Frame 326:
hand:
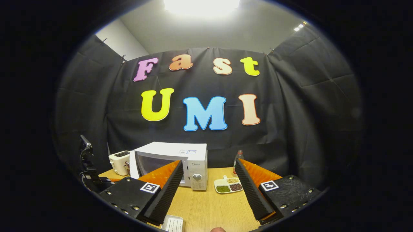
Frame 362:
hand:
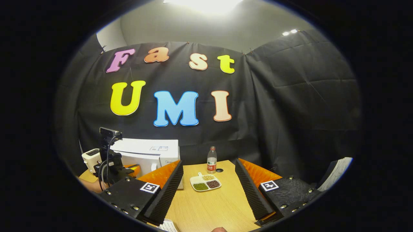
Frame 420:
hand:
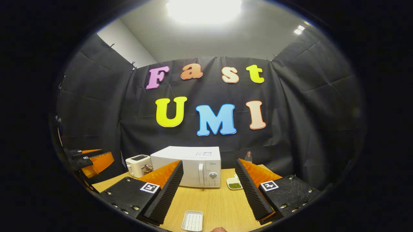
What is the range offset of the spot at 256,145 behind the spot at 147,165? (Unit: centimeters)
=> roughly 27.3 centimeters
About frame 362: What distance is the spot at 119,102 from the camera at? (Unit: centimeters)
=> roughly 60.6 centimeters
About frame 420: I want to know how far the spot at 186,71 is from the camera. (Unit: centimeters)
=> roughly 102.8 centimeters
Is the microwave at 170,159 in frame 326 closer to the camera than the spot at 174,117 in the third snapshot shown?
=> yes
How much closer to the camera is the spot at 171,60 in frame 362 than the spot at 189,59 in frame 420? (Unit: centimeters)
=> 29.1 centimeters
